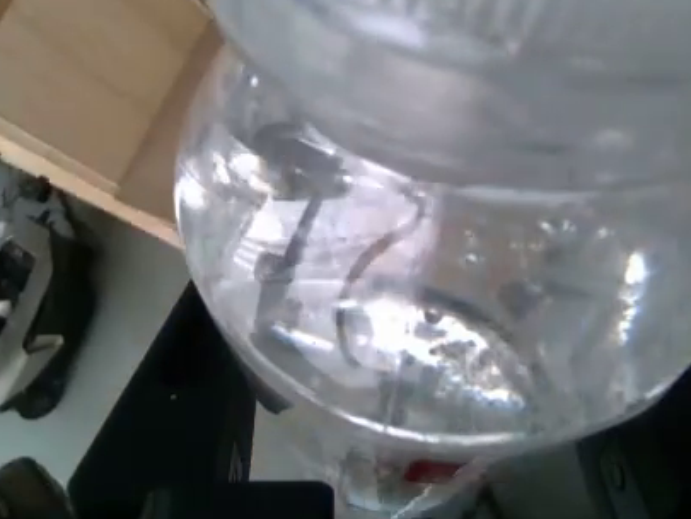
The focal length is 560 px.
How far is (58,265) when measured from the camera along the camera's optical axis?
189.1cm

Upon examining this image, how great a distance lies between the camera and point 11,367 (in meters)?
1.800

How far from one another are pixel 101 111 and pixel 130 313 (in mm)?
1236

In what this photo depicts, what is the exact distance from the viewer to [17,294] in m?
1.845

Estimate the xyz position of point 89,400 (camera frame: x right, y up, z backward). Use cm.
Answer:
(-85.1, -46.9, -187.2)

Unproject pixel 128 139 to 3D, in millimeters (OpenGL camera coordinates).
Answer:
(-329, 183, -844)

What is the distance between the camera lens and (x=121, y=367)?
183.9 cm

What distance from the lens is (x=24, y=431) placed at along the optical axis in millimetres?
1949

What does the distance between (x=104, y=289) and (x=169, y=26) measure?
1419mm

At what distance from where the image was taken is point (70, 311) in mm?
1944

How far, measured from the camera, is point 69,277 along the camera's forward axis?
75.97 inches

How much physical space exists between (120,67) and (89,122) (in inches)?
3.57

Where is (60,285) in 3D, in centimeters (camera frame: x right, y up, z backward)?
(-96.1, -8.9, -188.9)

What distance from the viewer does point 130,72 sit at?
0.812 m

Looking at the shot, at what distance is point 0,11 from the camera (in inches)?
26.50

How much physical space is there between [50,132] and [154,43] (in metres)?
0.200
